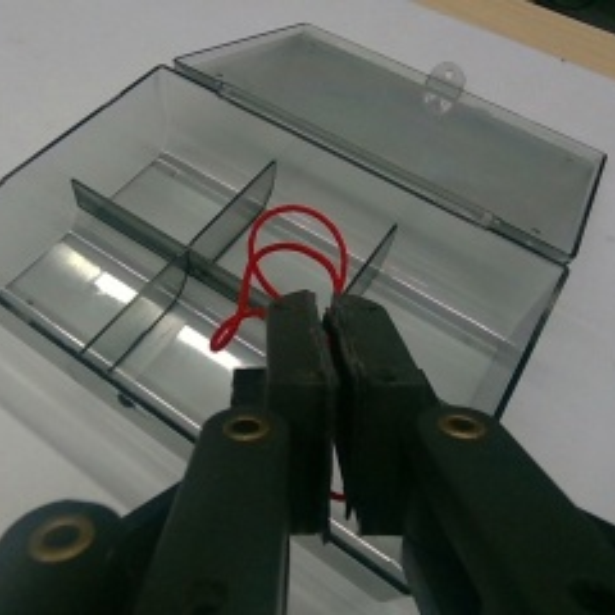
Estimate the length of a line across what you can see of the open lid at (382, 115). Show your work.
True size ~ 21.2 cm
Edges: (228, 44), (588, 211)
Size in pixels = sqrt((588 - 228)**2 + (211 - 44)**2) = 397 px
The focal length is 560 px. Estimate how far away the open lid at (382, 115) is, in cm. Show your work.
Depth = focal length * true size / size in pixels = 560 * 21.2 / 397 = 29.9 cm
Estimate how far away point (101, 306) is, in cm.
22.3
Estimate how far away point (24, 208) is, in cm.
21.2
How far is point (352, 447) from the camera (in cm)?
7.9
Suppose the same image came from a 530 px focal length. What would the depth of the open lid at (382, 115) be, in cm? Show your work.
Depth = focal length * true size / size in pixels = 530 * 21.2 / 397 = 28.3 cm
